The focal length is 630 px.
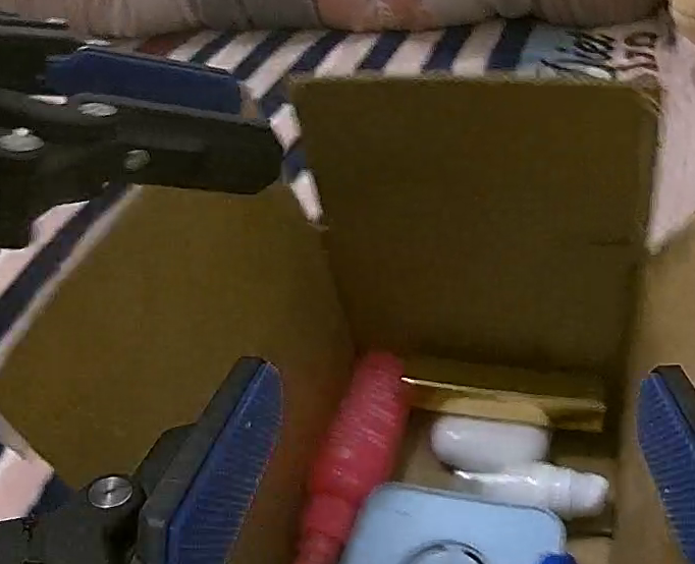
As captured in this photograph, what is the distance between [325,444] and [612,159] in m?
0.170

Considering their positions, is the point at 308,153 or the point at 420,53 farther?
the point at 420,53

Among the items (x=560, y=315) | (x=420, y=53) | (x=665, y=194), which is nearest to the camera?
(x=560, y=315)

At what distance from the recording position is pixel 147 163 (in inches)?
5.07

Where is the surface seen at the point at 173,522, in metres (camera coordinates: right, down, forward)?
(-0.024, 0.032, 0.078)

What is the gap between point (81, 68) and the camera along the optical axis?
16.1cm

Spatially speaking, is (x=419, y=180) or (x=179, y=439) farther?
(x=419, y=180)

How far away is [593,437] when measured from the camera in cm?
26.9

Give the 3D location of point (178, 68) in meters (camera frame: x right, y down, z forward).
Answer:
(-0.052, -0.062, 0.177)

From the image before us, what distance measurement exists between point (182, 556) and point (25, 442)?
0.266 ft

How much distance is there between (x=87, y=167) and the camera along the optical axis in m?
0.115

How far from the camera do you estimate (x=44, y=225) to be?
475mm

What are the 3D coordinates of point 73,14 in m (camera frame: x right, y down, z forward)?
(-0.365, -0.326, 0.702)

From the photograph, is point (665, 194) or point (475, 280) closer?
point (475, 280)

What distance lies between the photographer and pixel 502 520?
0.749 feet

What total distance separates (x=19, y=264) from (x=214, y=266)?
319 millimetres

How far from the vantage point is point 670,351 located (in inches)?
6.93

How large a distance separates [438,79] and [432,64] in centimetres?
42.4

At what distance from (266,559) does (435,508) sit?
0.229 ft

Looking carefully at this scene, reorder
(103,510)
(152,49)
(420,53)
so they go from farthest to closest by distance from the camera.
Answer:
(152,49) → (420,53) → (103,510)

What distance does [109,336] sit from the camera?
16.4cm

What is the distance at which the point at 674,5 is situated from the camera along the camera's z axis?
384mm

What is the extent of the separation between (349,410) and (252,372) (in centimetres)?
17.2
